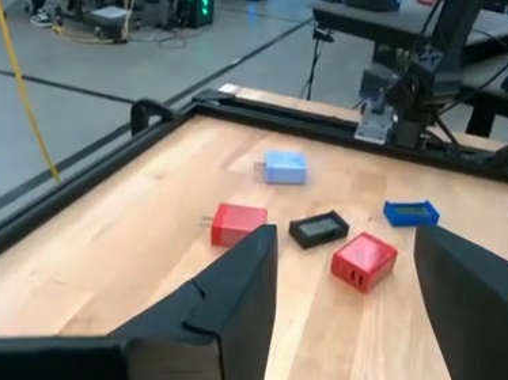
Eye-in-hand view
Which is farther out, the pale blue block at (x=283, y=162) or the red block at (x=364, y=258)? pale blue block
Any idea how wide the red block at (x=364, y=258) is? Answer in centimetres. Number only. 5.2
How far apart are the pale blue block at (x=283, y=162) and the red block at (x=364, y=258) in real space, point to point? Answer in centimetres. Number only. 21.1
